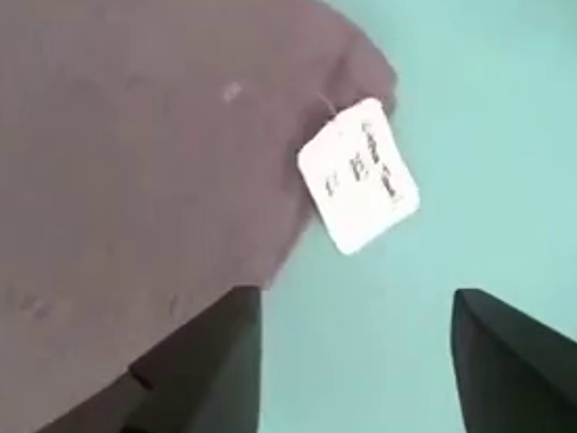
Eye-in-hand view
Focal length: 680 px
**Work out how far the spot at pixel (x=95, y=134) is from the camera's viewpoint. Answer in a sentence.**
By my estimate, the spot at pixel (x=95, y=134) is 7.9 inches from the camera.

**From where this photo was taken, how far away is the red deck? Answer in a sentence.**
I can't tell, because I don't see any red deck.

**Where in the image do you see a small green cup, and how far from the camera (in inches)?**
This photo doesn't show any small green cup.

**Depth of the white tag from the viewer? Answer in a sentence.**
The white tag appears at a camera distance of 9.4 inches.

